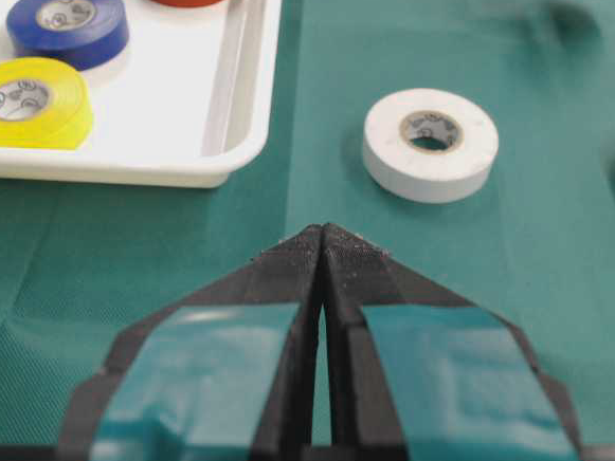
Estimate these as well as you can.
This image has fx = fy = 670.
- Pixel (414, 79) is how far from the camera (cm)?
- Approx. 40 cm
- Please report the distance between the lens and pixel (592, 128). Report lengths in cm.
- Approx. 38 cm
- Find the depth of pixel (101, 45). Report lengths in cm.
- Approx. 38 cm
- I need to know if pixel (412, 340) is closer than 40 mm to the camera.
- No
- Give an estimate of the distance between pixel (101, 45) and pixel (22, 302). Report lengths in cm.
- Approx. 17 cm
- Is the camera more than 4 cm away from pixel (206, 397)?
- Yes
